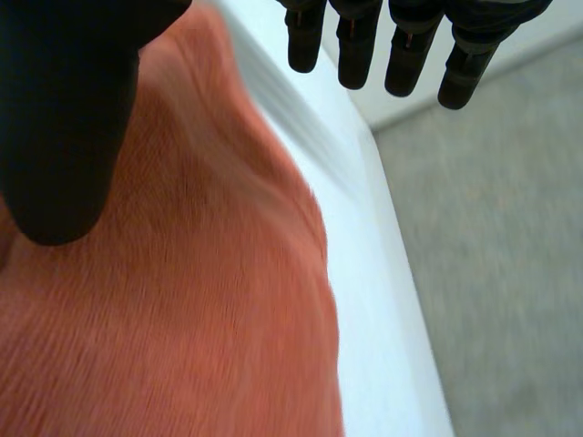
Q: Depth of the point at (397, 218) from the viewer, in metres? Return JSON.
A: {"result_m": 0.732}
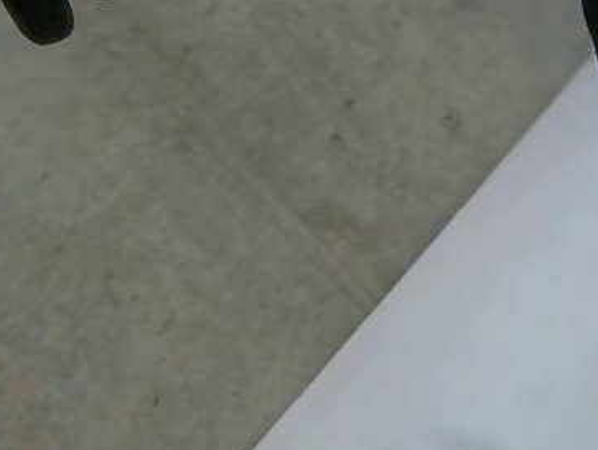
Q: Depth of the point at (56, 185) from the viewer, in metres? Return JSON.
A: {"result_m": 0.591}
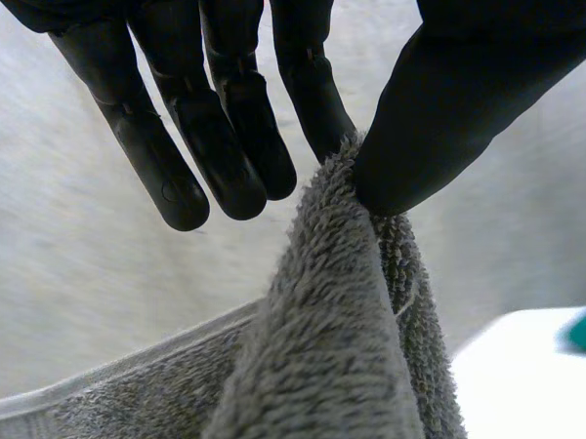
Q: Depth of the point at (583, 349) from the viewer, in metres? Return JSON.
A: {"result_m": 0.582}
